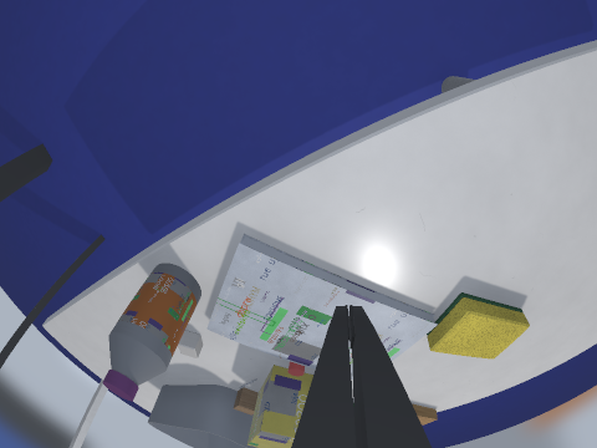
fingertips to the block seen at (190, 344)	11.3 inches
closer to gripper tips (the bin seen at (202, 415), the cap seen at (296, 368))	the cap
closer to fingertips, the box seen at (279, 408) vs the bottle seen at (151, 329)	the bottle
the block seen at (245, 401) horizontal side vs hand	left
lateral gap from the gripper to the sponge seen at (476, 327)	right by 5.8 inches
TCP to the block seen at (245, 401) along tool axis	3.8 inches
